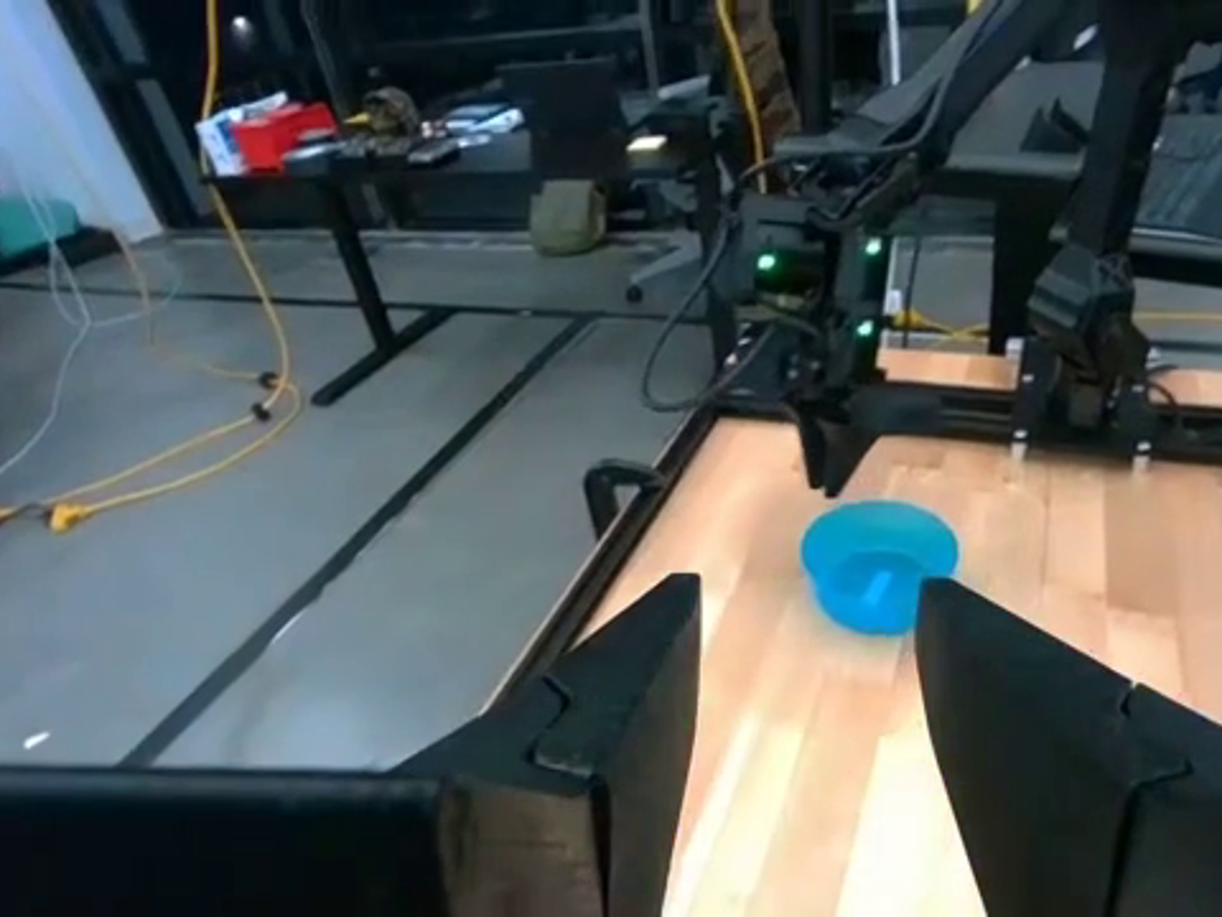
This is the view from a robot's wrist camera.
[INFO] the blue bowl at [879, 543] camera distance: 64.7 cm.
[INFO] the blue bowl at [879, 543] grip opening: 11.5 cm.
